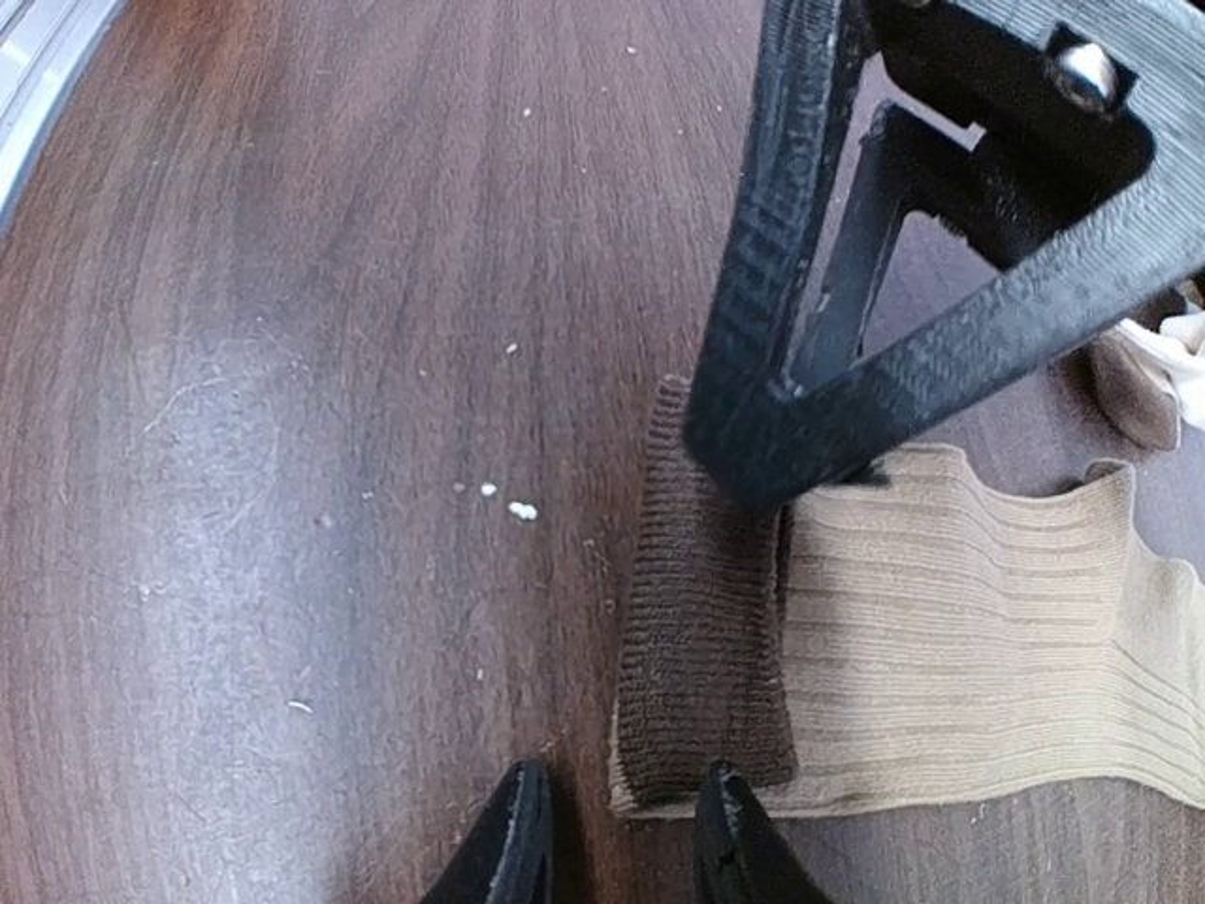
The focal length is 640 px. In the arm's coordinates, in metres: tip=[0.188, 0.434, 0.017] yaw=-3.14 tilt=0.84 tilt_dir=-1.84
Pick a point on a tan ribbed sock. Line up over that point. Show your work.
Tan ribbed sock: at (981, 645)
Spot straight below the gripper: (614, 786)
Offset right in the image ≈ 0.085 m
Offset up in the image ≈ 0.020 m
Image right, in the arm's axes = (cos(yaw), sin(yaw)) = (cos(-3.14), sin(-3.14)) = (-1.000, -0.002)
Image up, in the arm's axes = (-sin(yaw), cos(yaw)) = (0.002, -1.000)
Move = offset right × image right + offset up × image up = 0.085 × (-1.000, -0.002) + 0.020 × (0.002, -1.000) = (-0.085, -0.020) m
Goal = tip + move = (0.188, 0.434) + (-0.085, -0.020) = (0.103, 0.414) m
Length of the move = √((-0.085)² + (-0.020)²) = 0.087 m
Already lined up (within 0.02 m)? 0.087 ≥ 0.02, so no
